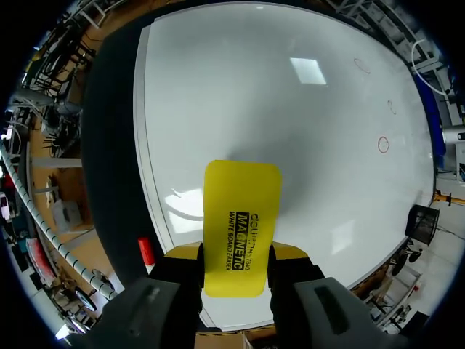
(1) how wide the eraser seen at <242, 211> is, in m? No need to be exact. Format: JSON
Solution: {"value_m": 0.04}
